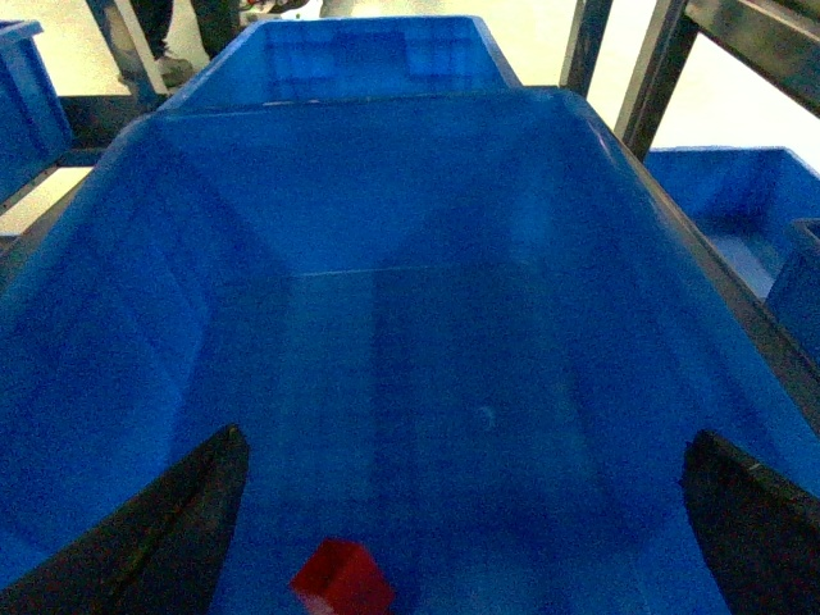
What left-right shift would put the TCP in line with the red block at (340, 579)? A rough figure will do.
5 centimeters left

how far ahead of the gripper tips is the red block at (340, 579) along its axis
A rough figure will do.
7 centimeters

